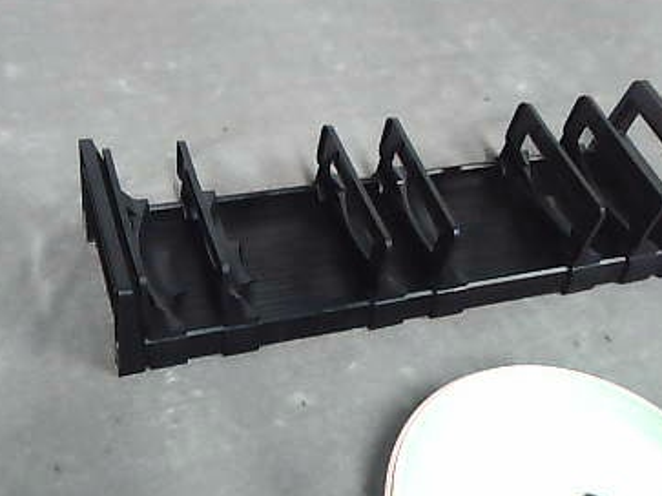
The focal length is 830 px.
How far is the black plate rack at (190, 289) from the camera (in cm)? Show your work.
Real size: about 13.1 cm
Edge pixels: (394, 120), (430, 313)
Size in the image = sqrt((430 - 394)^2 + (313 - 120)^2) = 196 px
Depth = focal length * real size / size in the image = 830 * 13.1 / 196 = 55.5 cm
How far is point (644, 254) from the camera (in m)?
0.57
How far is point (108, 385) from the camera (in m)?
0.48
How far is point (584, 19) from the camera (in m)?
0.78
